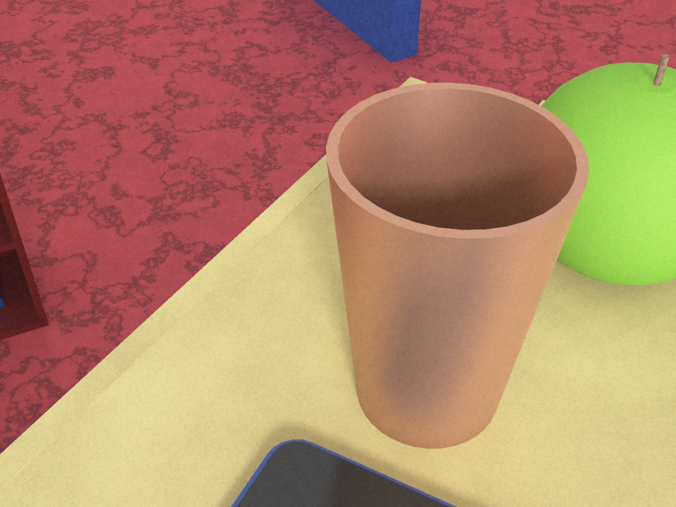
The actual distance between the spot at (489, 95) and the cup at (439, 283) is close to 6.2 cm.
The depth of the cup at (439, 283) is 20.6 cm.
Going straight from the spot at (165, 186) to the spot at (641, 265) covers 193.7 cm.
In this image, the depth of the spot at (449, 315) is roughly 21.5 cm.
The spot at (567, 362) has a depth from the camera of 29.0 cm.
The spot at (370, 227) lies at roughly 20.3 cm from the camera.
